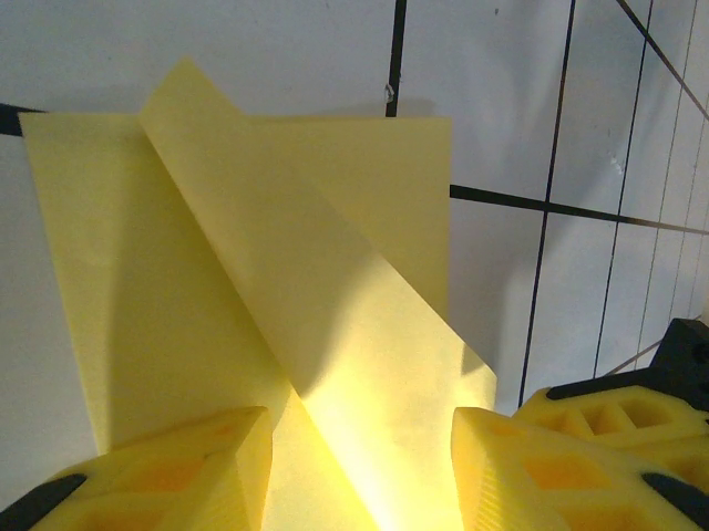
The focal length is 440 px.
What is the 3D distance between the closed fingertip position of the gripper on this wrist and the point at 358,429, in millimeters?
10

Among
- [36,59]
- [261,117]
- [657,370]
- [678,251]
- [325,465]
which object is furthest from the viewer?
[678,251]

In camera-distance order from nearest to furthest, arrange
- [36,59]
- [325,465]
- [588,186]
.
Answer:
[36,59]
[325,465]
[588,186]

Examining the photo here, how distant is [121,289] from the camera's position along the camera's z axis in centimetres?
7.2

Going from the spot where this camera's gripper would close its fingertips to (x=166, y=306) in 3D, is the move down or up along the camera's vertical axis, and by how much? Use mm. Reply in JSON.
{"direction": "up", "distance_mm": 27}

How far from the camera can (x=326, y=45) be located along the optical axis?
0.093m

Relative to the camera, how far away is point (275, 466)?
3.97 inches

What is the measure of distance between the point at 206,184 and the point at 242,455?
47 mm

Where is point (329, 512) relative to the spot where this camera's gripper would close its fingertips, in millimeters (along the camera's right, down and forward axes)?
(-7, 31, 22)

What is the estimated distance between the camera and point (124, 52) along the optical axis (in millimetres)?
67

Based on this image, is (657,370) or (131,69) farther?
(657,370)

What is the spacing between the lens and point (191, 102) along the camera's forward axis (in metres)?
0.074

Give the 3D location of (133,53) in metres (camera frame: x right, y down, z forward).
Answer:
(-0.034, -0.034, 0.068)

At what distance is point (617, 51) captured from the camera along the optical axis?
0.211 m

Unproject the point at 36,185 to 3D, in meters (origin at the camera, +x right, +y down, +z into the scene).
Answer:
(-0.045, -0.012, 0.062)

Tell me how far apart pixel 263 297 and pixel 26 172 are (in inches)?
1.71

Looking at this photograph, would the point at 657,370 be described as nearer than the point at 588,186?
Yes

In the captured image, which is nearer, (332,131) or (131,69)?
(131,69)

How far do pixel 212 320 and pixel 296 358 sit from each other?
0.020 m

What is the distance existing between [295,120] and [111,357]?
0.057 meters

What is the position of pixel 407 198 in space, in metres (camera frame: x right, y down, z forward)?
(0.015, -0.019, 0.119)

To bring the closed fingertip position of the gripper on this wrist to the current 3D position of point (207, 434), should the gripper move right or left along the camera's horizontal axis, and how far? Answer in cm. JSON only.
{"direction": "left", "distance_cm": 2.7}

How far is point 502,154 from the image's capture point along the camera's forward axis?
0.150 meters

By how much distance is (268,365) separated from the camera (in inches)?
3.76

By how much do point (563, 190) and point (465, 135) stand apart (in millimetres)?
80

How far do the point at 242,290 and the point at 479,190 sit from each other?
90 millimetres

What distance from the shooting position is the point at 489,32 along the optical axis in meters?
0.134
